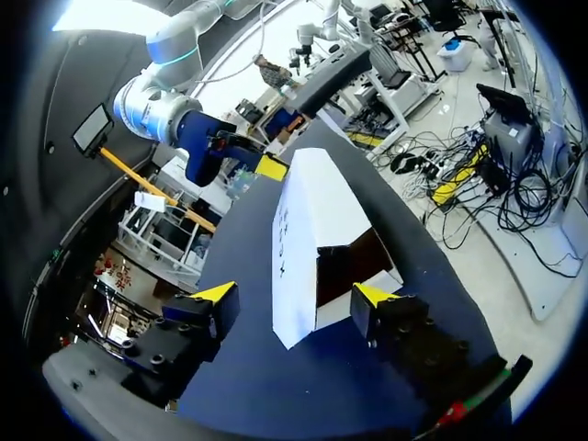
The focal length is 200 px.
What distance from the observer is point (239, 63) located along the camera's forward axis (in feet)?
11.244

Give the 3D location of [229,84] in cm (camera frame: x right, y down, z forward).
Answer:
(-160.9, -317.7, 373.8)

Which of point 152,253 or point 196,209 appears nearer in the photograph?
point 152,253

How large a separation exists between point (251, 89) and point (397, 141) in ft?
12.980

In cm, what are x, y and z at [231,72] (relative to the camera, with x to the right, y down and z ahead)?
(-154.6, -344.8, 353.2)

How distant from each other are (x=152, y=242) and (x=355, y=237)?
3439mm

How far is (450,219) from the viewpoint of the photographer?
74.6 cm

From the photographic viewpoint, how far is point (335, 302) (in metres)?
0.158

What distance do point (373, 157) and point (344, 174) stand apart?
137.7 centimetres

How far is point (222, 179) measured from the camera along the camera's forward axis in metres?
4.682

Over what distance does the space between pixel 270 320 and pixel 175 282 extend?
3529 mm

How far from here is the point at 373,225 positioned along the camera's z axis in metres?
0.220

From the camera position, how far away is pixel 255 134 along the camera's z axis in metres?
4.179

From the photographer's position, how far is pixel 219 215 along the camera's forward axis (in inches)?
159.12

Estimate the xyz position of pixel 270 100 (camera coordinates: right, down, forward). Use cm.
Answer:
(-59.2, -273.3, 400.5)

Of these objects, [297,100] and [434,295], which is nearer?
[434,295]

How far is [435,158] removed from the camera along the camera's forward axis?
96.6 cm

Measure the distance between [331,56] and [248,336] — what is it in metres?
4.372

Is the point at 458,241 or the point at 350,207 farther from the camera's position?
the point at 458,241

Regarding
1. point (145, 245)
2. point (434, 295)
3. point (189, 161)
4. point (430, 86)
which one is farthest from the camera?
point (145, 245)

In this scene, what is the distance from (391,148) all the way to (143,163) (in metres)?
5.182

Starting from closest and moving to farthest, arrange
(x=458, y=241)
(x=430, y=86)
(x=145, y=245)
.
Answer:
(x=458, y=241) → (x=430, y=86) → (x=145, y=245)

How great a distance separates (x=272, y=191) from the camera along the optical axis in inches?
21.39
